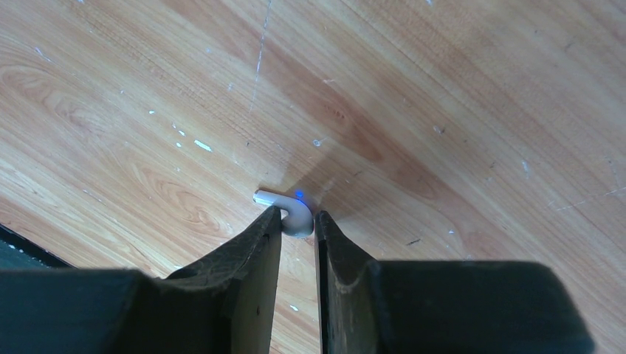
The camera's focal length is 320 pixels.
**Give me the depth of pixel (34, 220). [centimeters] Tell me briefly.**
The camera is separated from pixel (34, 220) by 23.5 centimetres.

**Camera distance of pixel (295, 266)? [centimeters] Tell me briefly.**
Along the camera's viewing axis, pixel (295, 266) is 18.1 centimetres out.

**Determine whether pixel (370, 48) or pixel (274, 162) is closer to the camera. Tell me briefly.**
Of pixel (370, 48) and pixel (274, 162), the one in front from the camera's view is pixel (370, 48).

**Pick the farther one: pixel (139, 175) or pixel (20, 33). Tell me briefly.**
Between pixel (139, 175) and pixel (20, 33), the object deeper in the scene is pixel (139, 175).

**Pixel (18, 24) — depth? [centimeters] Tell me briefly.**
The depth of pixel (18, 24) is 13.1 centimetres.

